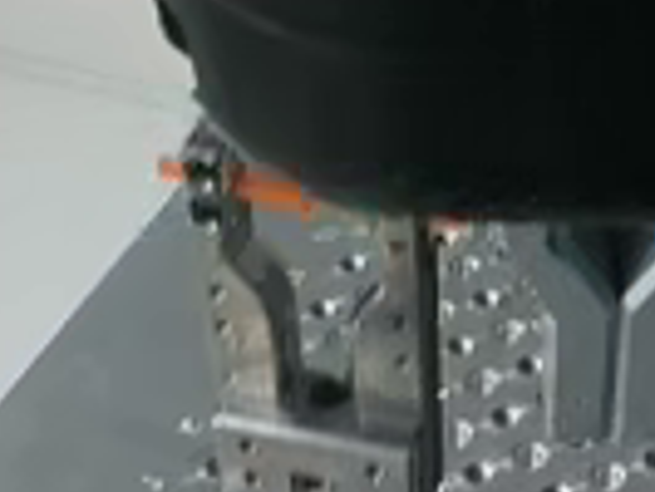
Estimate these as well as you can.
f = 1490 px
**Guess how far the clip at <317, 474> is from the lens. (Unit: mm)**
It's roughly 215 mm from the lens.

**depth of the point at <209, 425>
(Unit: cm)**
About 37.9 cm from the camera.

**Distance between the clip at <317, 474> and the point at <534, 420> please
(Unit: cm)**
It's about 16.7 cm.

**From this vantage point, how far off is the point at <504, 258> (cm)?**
Its depth is about 42.1 cm.

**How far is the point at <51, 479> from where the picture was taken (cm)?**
It's roughly 36.9 cm from the lens.

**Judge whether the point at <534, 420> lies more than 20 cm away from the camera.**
yes

